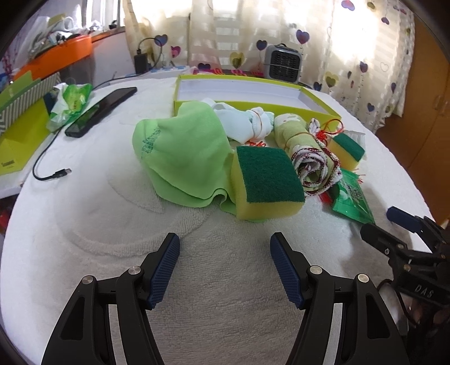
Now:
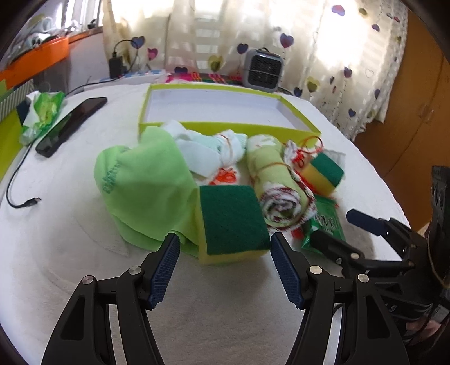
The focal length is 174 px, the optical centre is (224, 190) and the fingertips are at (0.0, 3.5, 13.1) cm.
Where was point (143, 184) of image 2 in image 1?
[183, 145]
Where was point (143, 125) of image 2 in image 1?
[178, 102]
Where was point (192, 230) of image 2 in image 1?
[229, 189]
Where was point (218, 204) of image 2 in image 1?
[255, 160]
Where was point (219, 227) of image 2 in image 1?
[258, 178]
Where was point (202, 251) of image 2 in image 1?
[241, 204]
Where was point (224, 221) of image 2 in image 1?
[262, 174]
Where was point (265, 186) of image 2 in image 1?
[295, 148]
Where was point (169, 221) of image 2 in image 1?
[206, 179]
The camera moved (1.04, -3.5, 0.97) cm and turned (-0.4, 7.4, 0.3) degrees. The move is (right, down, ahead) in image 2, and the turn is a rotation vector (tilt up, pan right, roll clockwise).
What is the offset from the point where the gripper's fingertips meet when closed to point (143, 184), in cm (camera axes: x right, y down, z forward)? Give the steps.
Match in image 1: (183, 145)
Lens distortion: small
With the camera's turn undone = (183, 145) rotated by (0.4, -7.4, -0.3) degrees = (158, 142)
Disparity in y = 142 − 184 = -42 px
Pixels from centre = 142 − 190 = -48 px
Depth = (focal length × move down − pixels from centre × move ahead) / disparity = (174 × (-3.5) − (-48) × 0.97) / (-42) = (-609 − (-46.56)) / (-42) = -562.44 / (-42) = 13.4 cm
Right of the camera ≈ -6.8 cm
Down from the camera ≈ -0.5 cm
Offset = (right, down, depth) − fingertips = (-6.8, -0.5, 13.4) − (0.0, 3.5, 13.1) = (-6.8, -4.0, 0.3) cm
Would the fingertips close on that exact spot? no
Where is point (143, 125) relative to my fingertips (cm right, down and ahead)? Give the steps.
Match in image 1: (178, 102)
Lens distortion: too large to triangulate
Depth ≈ 16.8 cm
Right of the camera ≈ -9.0 cm
Down from the camera ≈ -7.3 cm
Offset = (right, down, depth) − fingertips = (-9.0, -7.3, 16.8) − (0.0, 3.5, 13.1) = (-9.0, -10.8, 3.7) cm
Would the fingertips close on that exact spot? no
